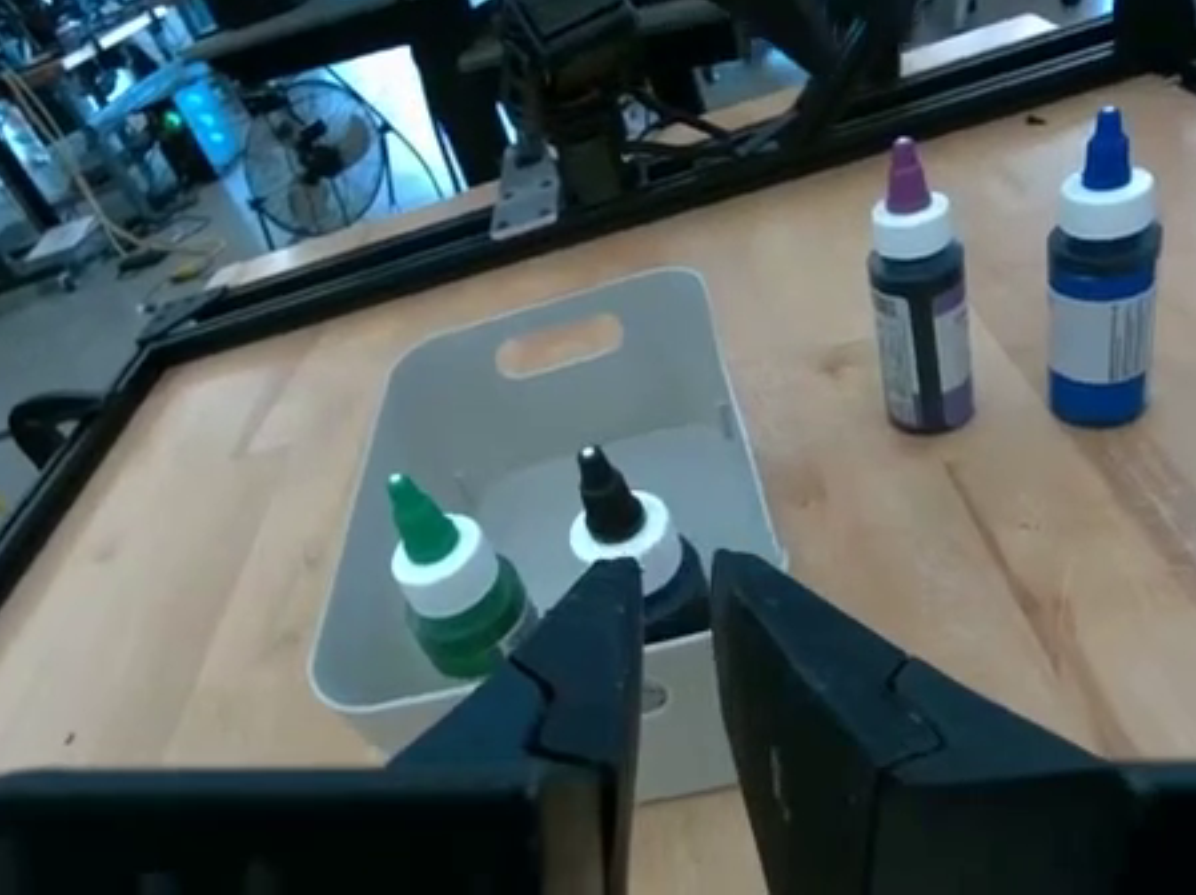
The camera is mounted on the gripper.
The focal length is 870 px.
Question: If you numbered the green-tipped bottle at 464,592 and the blue bottle at 1104,241 from right to left, which would get number 1: the blue bottle at 1104,241 or the green-tipped bottle at 464,592?
Answer: the blue bottle

Question: If the purple-tipped bottle at 920,312 drifted to the right in the image and the green-tipped bottle at 464,592 didn't move, would the two get closer horizontally?
Answer: no

Question: With the photo rotated by two full turns, is the blue bottle at 1104,241 to the right or left of the purple-tipped bottle at 920,312?
Answer: right

Question: A horizontal line sweeps down the photo from the top edge. Which of the green-tipped bottle at 464,592 or the blue bottle at 1104,241 does it touch first?
Answer: the blue bottle

Question: If pixels are streamed from the bottom row upward, does the green-tipped bottle at 464,592 arrive after the purple-tipped bottle at 920,312?
Answer: no

